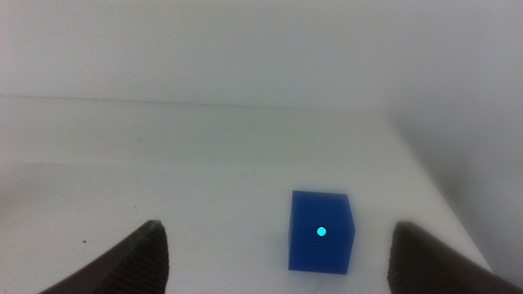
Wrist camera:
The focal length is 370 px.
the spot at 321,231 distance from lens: 29 centimeters
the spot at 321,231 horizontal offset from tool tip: 4 centimeters to the right
